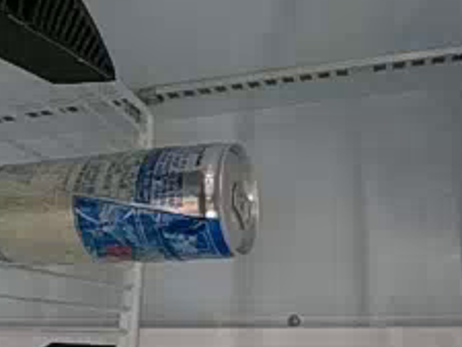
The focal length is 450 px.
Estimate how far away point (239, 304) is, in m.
0.357
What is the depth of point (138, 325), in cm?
35.0
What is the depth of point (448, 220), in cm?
33.7
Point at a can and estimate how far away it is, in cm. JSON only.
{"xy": [157, 204], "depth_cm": 18.5}
